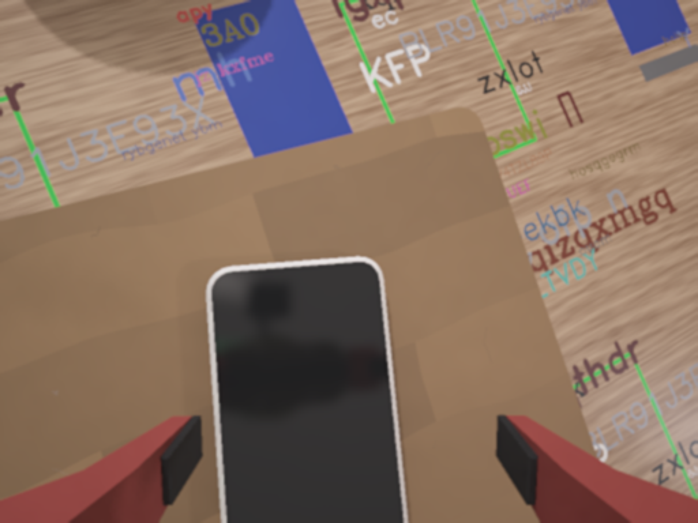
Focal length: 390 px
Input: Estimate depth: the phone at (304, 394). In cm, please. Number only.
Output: 15.3
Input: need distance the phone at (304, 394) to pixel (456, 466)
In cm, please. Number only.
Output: 7.6
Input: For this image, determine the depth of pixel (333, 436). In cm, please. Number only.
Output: 15.4
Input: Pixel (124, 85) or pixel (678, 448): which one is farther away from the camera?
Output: pixel (678, 448)
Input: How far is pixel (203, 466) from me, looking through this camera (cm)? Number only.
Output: 15.1
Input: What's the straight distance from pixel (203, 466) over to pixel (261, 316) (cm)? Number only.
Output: 6.2
